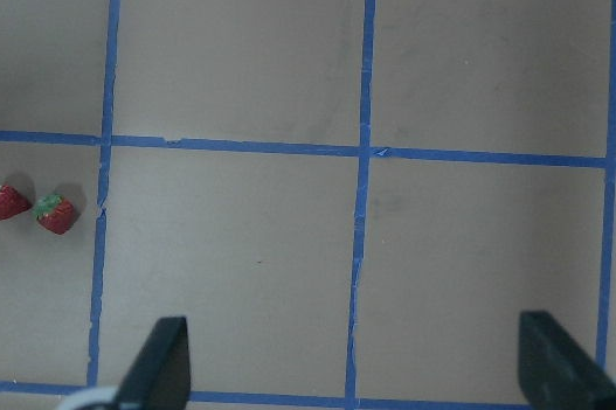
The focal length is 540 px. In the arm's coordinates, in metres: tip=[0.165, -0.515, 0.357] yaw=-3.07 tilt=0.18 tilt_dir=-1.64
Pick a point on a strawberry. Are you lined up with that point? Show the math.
Strawberry: at (5, 202)
Where the gripper would land: (317, 220)
Offset right in the picture ≈ -0.279 m
Offset up in the picture ≈ 0.024 m
Picture right, in the arm's axes = (cos(yaw), sin(yaw)) = (cos(-3.07), sin(-3.07)) = (-0.997, -0.072)
Picture up, in the arm's axes = (-sin(yaw), cos(yaw)) = (0.072, -0.997)
Move = offset right × picture right + offset up × picture up = -0.279 × (-0.997, -0.072) + 0.024 × (0.072, -0.997) = (0.280, -0.004) m
New position = tip + move = (0.165, -0.515) + (0.280, -0.004) = (0.445, -0.519) m
Length of the move = √(0.280² + (-0.004)²) = 0.280 m
Lined up (within 0.02 m)? 0.280 ≥ 0.02, so no
